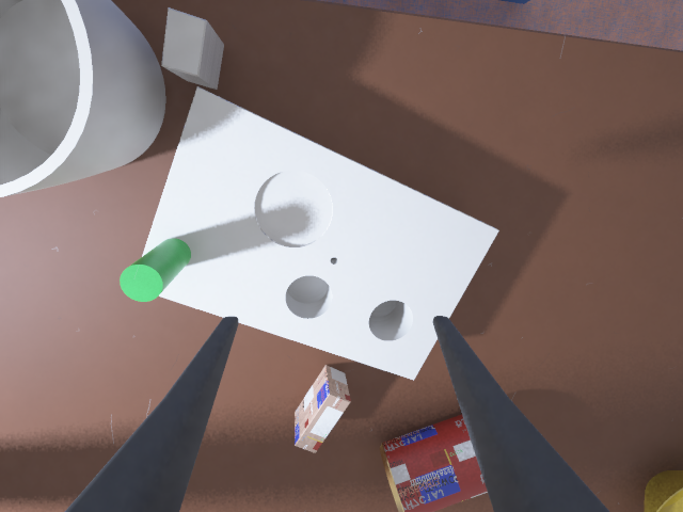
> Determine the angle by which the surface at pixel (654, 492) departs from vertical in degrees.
about 45 degrees
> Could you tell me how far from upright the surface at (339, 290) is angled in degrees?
about 90 degrees
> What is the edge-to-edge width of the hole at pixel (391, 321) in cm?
about 3.4 centimeters
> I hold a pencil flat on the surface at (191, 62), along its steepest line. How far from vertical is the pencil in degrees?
about 90 degrees
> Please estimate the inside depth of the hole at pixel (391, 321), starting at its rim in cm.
about 4.0 centimeters
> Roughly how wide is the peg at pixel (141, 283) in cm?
about 2.0 centimeters
